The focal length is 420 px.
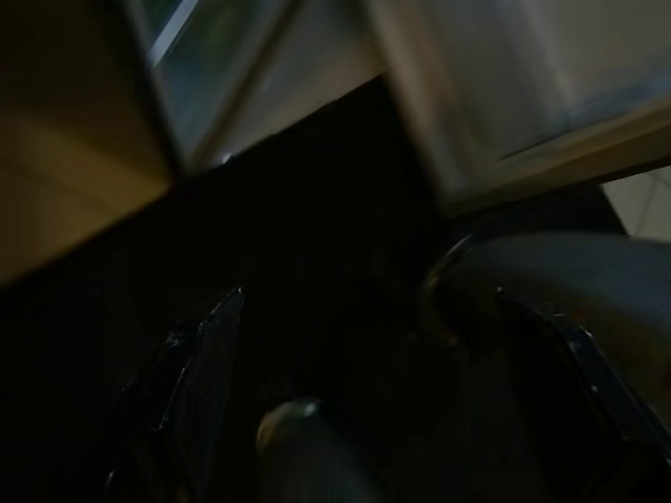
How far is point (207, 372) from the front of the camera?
0.081m

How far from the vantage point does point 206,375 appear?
0.081m

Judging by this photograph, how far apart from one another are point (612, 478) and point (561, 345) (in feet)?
0.075

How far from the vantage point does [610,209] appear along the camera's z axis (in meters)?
0.792

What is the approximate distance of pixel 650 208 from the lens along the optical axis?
84.6 centimetres

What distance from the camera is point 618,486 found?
6.8 cm

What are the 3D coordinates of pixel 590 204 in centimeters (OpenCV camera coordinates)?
(48.1, -9.2, 76.8)

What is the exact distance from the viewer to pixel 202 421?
7.6cm

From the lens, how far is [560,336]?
0.080 meters

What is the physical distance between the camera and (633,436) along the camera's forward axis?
0.205 ft

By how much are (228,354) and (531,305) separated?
2.81 inches

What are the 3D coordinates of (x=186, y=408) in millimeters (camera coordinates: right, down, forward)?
(-26, 27, 72)

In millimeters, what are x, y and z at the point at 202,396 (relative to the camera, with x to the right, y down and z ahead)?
(-25, 27, 78)

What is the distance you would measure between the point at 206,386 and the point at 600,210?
0.882 m

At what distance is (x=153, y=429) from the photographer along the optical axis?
2.57 inches
